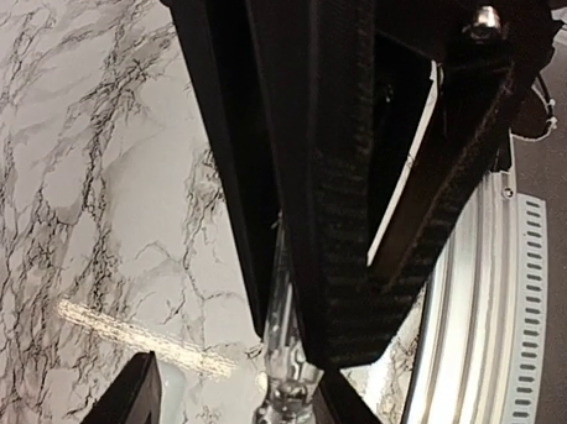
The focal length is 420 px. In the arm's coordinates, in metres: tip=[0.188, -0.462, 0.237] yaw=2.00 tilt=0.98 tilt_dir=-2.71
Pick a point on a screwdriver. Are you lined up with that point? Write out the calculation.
Screwdriver: pixel (285, 393)
Spot straight below the gripper: (236, 385)
Error right in the image ≈ 0.011 m
Error up in the image ≈ -0.005 m
Image right, in the arm's axes = (cos(yaw), sin(yaw)) = (cos(2.00), sin(2.00)) = (-0.416, 0.909)
Image up, in the arm's axes = (-sin(yaw), cos(yaw)) = (-0.909, -0.416)
Move = error right · image right + error up · image up = 0.011 · (-0.416, 0.909) + (-0.005) · (-0.909, -0.416) = (0.000, 0.012) m
New position = tip + move = (0.188, -0.462) + (0.000, 0.012) = (0.188, -0.450) m
Length of the move = √(0.000² + 0.012²) = 0.012 m
Lined up (within 0.02 m)? 0.012 < 0.02, so yes
